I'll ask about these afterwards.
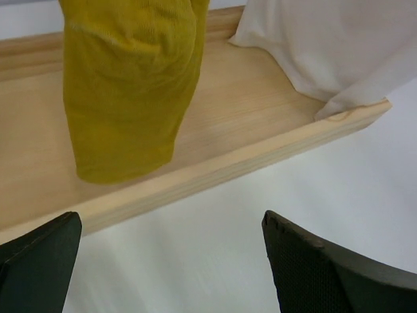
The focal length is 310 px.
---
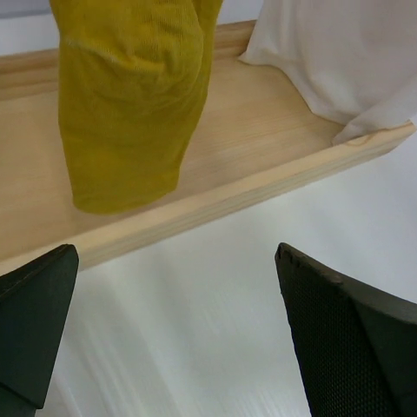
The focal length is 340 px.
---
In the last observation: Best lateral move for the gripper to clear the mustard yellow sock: right.
